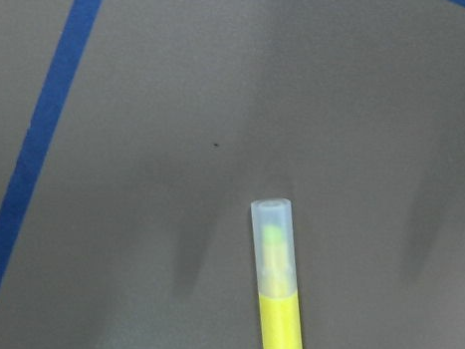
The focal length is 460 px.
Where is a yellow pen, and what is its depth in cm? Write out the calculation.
Location: (271, 215)
Edge pixels: (259, 293), (297, 290)
Size in the image = √((297 − 259)² + (293 − 290)²) = 38 px
Real size ≈ 1.5 cm
Depth = focal length × real size / size in the image = 460 × 1.5 / 38 = 18.2 cm
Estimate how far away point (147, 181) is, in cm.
18.2
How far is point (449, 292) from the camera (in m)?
0.189
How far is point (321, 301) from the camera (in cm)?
18.8
